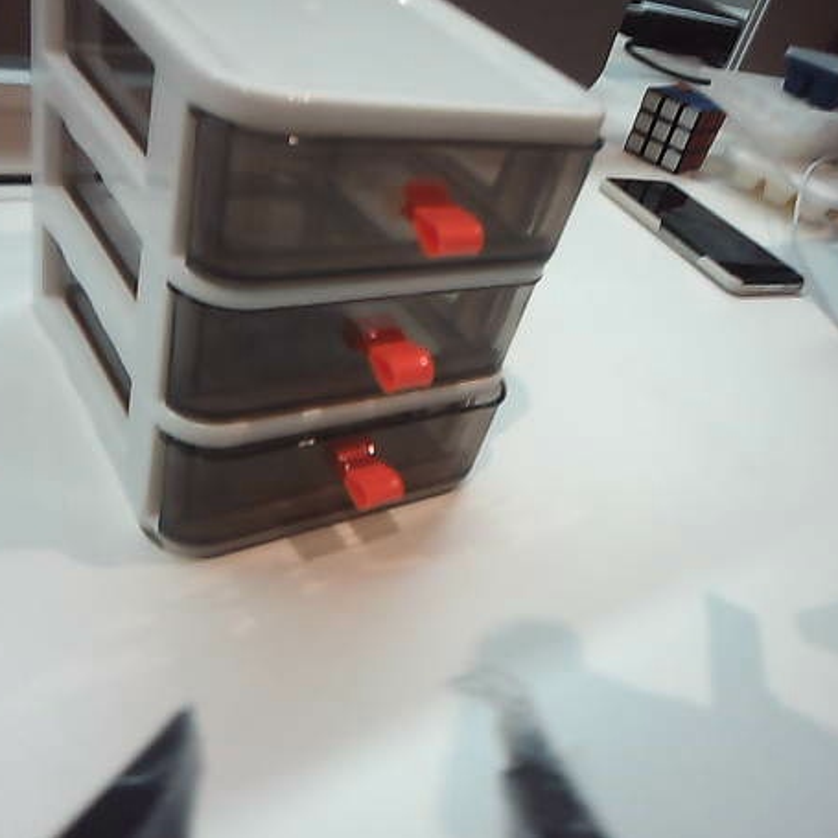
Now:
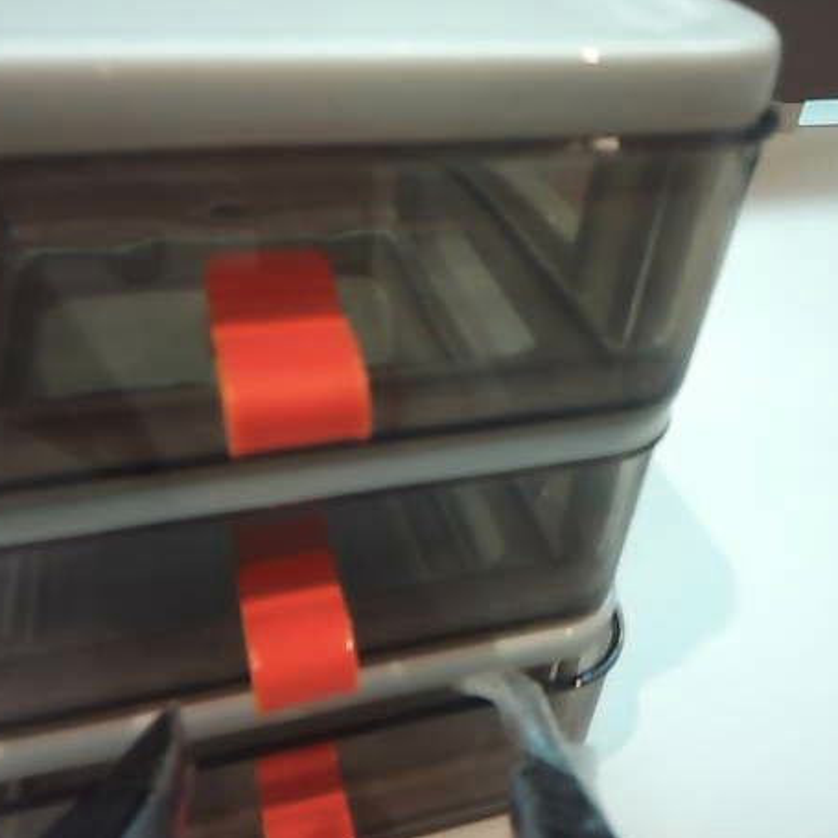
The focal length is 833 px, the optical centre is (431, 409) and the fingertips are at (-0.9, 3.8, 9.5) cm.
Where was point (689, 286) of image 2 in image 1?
[555, 210]
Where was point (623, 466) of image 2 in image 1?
[517, 292]
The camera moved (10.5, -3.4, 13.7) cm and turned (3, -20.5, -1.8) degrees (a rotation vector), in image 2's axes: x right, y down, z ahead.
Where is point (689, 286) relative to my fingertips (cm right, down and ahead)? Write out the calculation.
Match in image 1: (555, 210)
Lens distortion: small
With the camera's turn undone = (555, 210) rotated by (-3, 20.5, 1.8) degrees = (895, 243)
Disparity in x = 895 - 689 = 206 px
Pixels from centre = 895 - 431 = 464 px
Depth = (focal length × move right - pixels from centre × move ahead) / disparity = (833 × 10.5 - 464 × 13.7) / 206 = (8746.5 - 6356.8) / 206 = 2389.7 / 206 = 11.6 cm
Right of the camera = (x - centre x) × depth / focal length = (689 - 431) × 11.6 / 833 = 3.6 cm
Down from the camera = (y - centre y) × depth / focal length = (286 - 409) × 11.6 / 833 = -1.7 cm
From the fingertips = (right, down, depth) - fingertips = (3.6, -1.7, 11.6) - (-0.9, 3.8, 9.5) = (4.5, -5.5, 2.1) cm
Between the fingers? no
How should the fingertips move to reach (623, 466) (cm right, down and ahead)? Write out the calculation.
Match in image 1: (517, 292)
Lens distortion: small
With the camera's turn undone = (517, 292) rotated by (-3, 20.5, 1.8) degrees = (846, 334)
Disparity in x = 846 - 623 = 223 px
Pixels from centre = 846 - 431 = 415 px
Depth = (focal length × move right - pixels from centre × move ahead) / disparity = (833 × 10.5 - 415 × 13.7) / 223 = (8746.5 - 5685.5) / 223 = 3061 / 223 = 13.7 cm
Right of the camera = (x - centre x) × depth / focal length = (623 - 431) × 13.7 / 833 = 3.2 cm
Down from the camera = (y - centre y) × depth / focal length = (466 - 409) × 13.7 / 833 = 0.9 cm
From the fingertips = (right, down, depth) - fingertips = (3.2, 0.9, 13.7) - (-0.9, 3.8, 9.5) = (4.1, -2.9, 4.2) cm
Between the fingers? no
